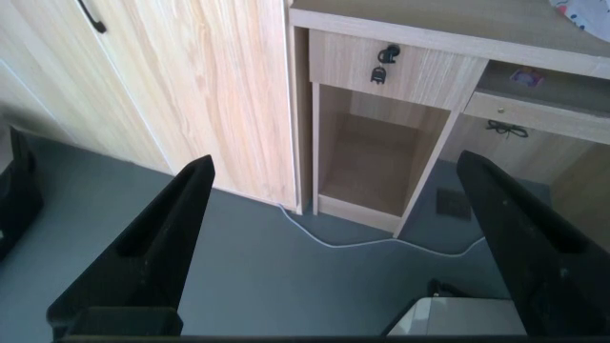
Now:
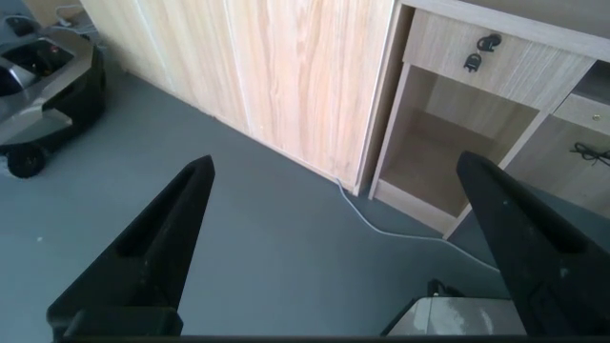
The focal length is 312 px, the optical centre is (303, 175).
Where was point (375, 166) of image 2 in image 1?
[311, 183]
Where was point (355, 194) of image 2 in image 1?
[300, 213]
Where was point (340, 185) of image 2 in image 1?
[282, 207]
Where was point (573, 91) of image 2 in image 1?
[476, 90]
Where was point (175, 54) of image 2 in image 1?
[65, 104]
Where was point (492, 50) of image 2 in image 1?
[393, 61]
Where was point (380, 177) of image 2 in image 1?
[320, 193]
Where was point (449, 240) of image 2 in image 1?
[399, 238]
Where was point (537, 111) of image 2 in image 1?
[449, 112]
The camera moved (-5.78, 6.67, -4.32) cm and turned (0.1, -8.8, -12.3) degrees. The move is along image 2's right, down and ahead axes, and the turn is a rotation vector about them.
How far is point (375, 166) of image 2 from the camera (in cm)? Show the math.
Same point in image 1: (311, 183)
Lens distortion: small
Without the rotation = (311, 183) rotated by (-0.1, 8.8, 12.3) degrees = (357, 190)
Shift in y = 190 - 166 = 24 px
Pixels from centre = 190 - 175 = 15 px
Depth = (focal length * move down - pixels from centre * move ahead) / shift = (312 * 6.67 - 15 * (-4.32)) / 24 = (2081.04 - (-64.8)) / 24 = 2145.84 / 24 = 89.4 cm
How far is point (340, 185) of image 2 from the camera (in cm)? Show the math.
Same point in image 1: (282, 207)
Lens distortion: small
Without the rotation = (282, 207) rotated by (-0.1, 8.8, 12.3) degrees = (323, 207)
Shift in y = 207 - 185 = 22 px
Pixels from centre = 207 - 175 = 32 px
Depth = (focal length * move down - pixels from centre * move ahead) / shift = (312 * 6.67 - 32 * (-4.32)) / 22 = (2081.04 - (-138.24)) / 22 = 2219.28 / 22 = 100.9 cm
